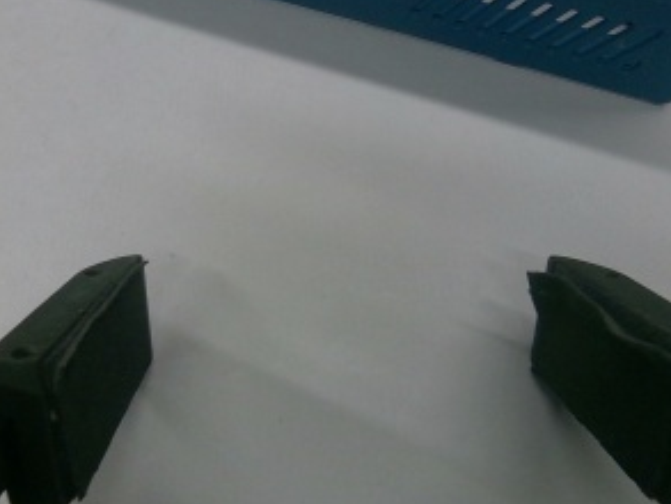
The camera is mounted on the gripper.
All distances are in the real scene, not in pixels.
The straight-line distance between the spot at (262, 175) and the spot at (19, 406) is 0.083 m.
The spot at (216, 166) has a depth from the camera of 0.127 m.
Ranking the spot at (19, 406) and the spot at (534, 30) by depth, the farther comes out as the spot at (534, 30).
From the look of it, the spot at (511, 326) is 0.115 m from the camera.
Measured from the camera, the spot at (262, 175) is 0.128 m away.
